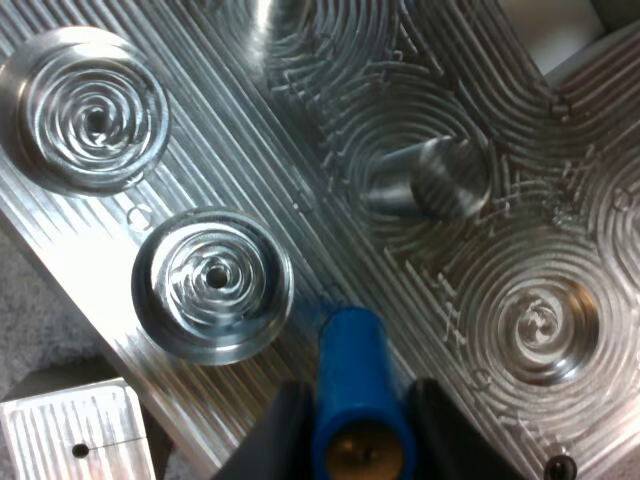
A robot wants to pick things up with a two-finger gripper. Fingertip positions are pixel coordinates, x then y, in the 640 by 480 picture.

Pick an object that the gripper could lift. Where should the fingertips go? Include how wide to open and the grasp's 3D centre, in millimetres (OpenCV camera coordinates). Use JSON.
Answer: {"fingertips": [[407, 101], [415, 258]], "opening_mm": 38, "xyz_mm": [20, -17, 148]}

